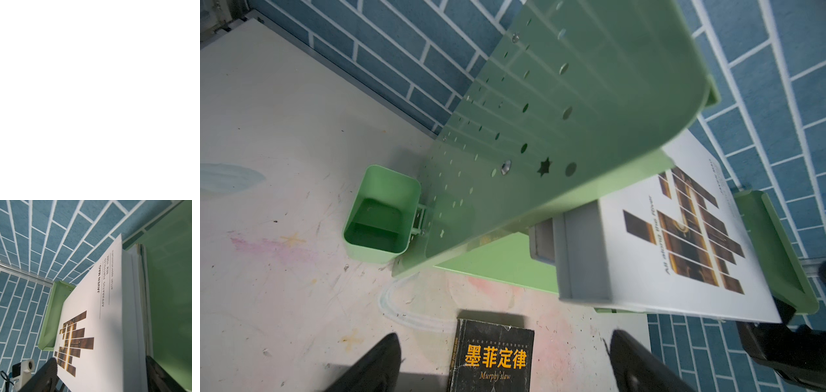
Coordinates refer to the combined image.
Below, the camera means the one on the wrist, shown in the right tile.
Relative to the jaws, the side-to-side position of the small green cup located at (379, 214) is 17.7 cm to the left.
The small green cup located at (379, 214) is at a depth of 31.7 cm.
